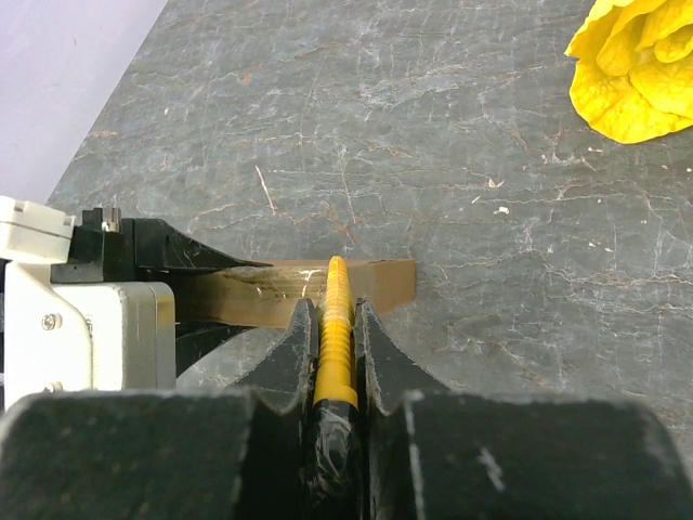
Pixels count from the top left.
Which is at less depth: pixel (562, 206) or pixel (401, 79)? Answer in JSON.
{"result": "pixel (562, 206)"}
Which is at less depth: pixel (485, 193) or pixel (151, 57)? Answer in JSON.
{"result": "pixel (485, 193)"}
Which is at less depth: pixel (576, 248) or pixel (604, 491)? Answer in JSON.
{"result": "pixel (604, 491)"}
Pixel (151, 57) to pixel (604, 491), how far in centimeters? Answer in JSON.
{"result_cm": 72.9}
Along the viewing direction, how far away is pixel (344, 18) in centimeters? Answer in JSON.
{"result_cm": 46.6}
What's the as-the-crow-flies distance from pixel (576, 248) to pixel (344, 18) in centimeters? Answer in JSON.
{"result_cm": 35.3}
